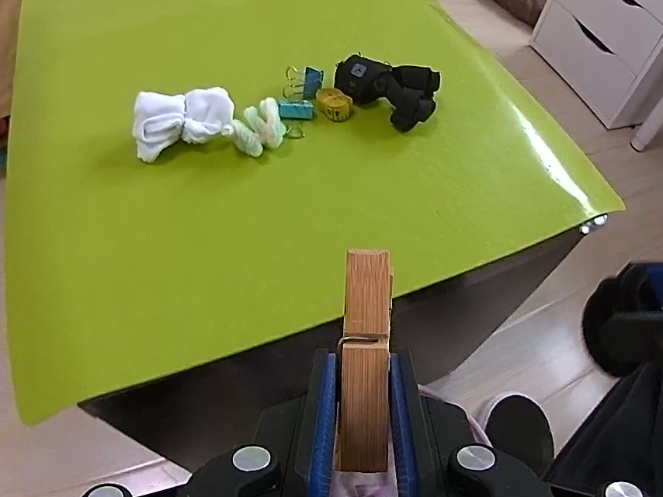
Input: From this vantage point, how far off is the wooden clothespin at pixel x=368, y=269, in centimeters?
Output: About 12.9 cm
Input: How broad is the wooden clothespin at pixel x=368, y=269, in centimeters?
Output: About 1.3 cm
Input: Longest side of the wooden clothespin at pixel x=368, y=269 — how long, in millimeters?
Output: About 59 mm
